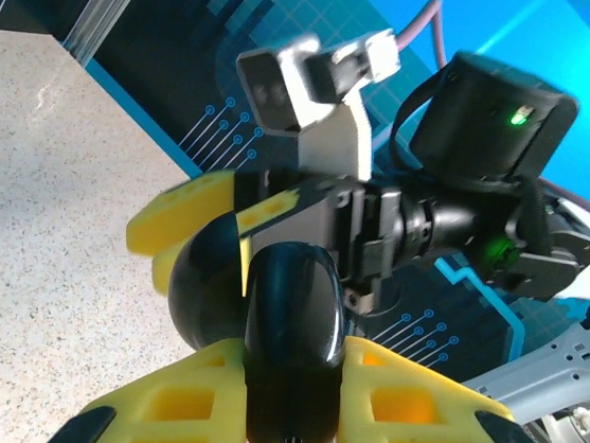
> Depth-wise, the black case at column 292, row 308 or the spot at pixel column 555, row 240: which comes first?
The black case at column 292, row 308.
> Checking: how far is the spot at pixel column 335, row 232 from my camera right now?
6.9 inches.
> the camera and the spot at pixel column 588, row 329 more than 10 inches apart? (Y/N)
Y.
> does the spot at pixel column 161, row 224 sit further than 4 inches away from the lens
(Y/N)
Y.
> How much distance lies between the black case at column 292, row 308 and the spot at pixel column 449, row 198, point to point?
7.3 inches.
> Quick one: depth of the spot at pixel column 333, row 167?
8.1 inches.
